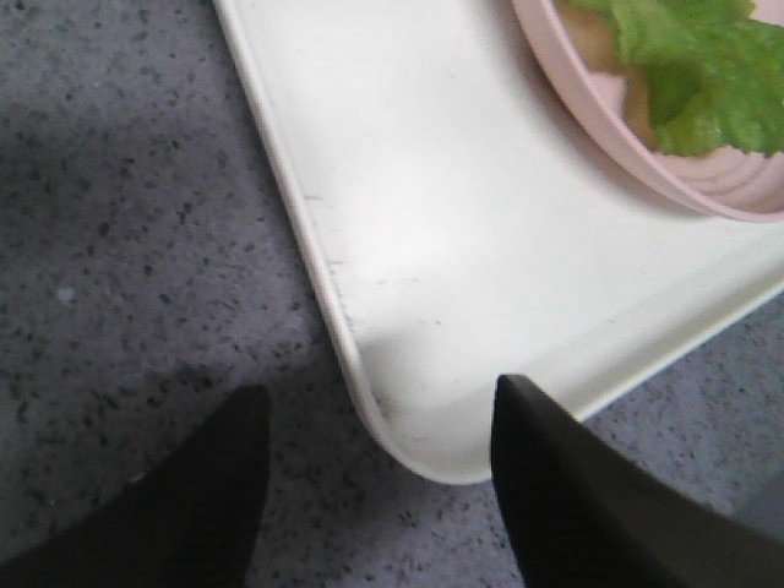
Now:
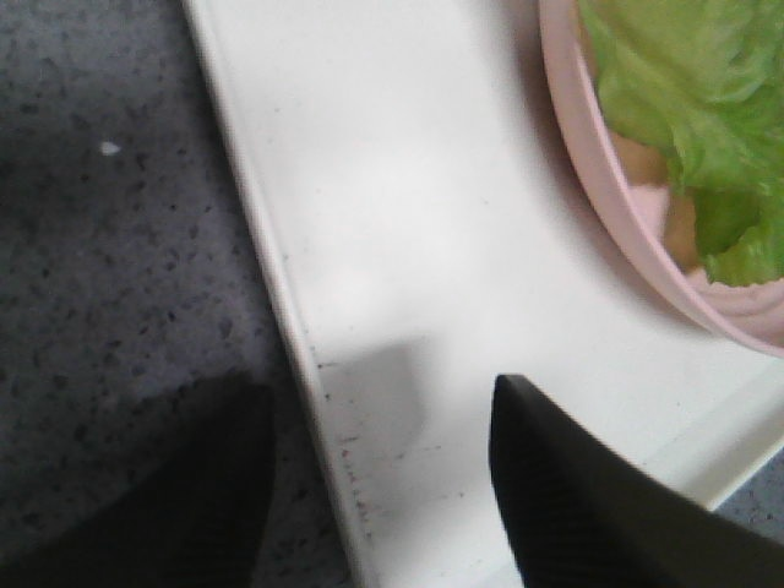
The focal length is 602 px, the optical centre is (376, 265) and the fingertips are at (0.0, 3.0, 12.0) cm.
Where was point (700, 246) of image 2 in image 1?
[651, 119]
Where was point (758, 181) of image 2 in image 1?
[700, 57]
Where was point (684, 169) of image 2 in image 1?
[627, 43]
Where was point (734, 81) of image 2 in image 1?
out of view
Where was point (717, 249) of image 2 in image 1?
[664, 118]
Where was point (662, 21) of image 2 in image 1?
out of view
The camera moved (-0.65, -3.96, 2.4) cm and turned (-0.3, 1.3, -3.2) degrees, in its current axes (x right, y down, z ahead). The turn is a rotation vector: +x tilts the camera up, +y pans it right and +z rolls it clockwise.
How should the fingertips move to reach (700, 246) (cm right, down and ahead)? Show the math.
Same point in image 1: (651, 119)
Lens distortion: small
With the camera's turn undone = (651, 119) rotated by (0.3, -1.3, 3.2) degrees = (643, 132)
Disparity in y = 132 - 246 = -114 px
Pixels from centre = 132 - 265 = -133 px
Depth = (focal length × move down - pixels from centre × move ahead) / disparity = (602 × (-3.96) - (-133) × 2.4) / (-114) = (-2383.92 - (-319.2)) / (-114) = -2064.72 / (-114) = 18.1 cm
Right of the camera = (x - centre x) × depth / focal length = (700 - 376) × 18.1 / 602 = 9.7 cm
Down from the camera = (y - centre y) × depth / focal length = (246 - 265) × 18.1 / 602 = -0.6 cm
Offset = (right, down, depth) - fingertips = (9.7, -0.6, 18.1) - (0.0, 3.0, 12.0) = (9.7, -3.6, 6.1) cm
Between the fingers? no
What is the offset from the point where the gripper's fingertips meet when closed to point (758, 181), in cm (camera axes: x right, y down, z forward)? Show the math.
Same point in image 1: (700, 57)
Lens distortion: small
With the camera's turn undone = (700, 57) rotated by (0.3, -1.3, 3.2) degrees = (694, 74)
Disparity in y = 74 - 181 = -107 px
Pixels from centre = 74 - 265 = -191 px
Depth = (focal length × move down - pixels from centre × move ahead) / disparity = (602 × (-3.96) - (-191) × 2.4) / (-107) = (-2383.92 - (-458.4)) / (-107) = -1925.52 / (-107) = 18.0 cm
Right of the camera = (x - centre x) × depth / focal length = (758 - 376) × 18.0 / 602 = 11.4 cm
Down from the camera = (y - centre y) × depth / focal length = (181 - 265) × 18.0 / 602 = -2.5 cm
Offset = (right, down, depth) - fingertips = (11.4, -2.5, 18.0) - (0.0, 3.0, 12.0) = (11.4, -5.5, 6.0) cm
Between the fingers? no
